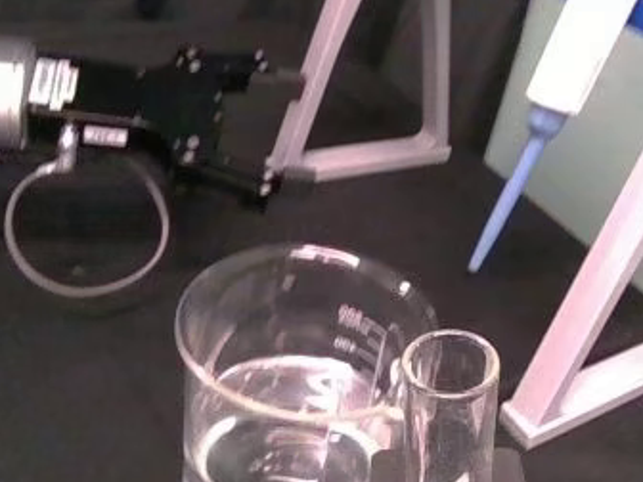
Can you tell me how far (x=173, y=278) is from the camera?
47.7 centimetres

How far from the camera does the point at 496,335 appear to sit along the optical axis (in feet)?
1.565

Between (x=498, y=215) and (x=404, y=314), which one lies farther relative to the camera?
(x=498, y=215)

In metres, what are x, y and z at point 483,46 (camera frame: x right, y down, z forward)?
(0.220, -0.264, 1.004)

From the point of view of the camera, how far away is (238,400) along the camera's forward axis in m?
0.241

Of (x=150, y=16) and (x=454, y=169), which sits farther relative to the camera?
(x=150, y=16)

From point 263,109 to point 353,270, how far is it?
40.4 cm

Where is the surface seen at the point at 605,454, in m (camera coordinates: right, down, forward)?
(0.154, 0.116, 0.397)

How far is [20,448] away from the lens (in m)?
0.362

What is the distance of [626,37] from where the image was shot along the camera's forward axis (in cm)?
84.8

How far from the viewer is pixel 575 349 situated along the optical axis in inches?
14.48

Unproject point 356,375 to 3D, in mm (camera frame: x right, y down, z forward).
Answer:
(16, 59, 332)

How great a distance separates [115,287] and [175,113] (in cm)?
9.9

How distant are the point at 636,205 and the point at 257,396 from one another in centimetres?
19.1

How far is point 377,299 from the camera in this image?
30.8 centimetres

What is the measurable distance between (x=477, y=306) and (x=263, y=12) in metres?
0.537

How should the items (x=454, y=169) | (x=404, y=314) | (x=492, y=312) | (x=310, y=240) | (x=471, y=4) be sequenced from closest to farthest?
(x=404, y=314) < (x=492, y=312) < (x=310, y=240) < (x=454, y=169) < (x=471, y=4)

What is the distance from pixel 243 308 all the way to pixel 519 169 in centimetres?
16.3

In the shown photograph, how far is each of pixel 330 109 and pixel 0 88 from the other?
37.2 cm

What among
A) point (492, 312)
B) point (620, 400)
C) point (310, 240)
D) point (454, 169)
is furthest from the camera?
point (454, 169)

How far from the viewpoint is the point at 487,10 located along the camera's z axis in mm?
970

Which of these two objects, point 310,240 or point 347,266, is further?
point 310,240

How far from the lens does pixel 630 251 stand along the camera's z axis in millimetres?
340
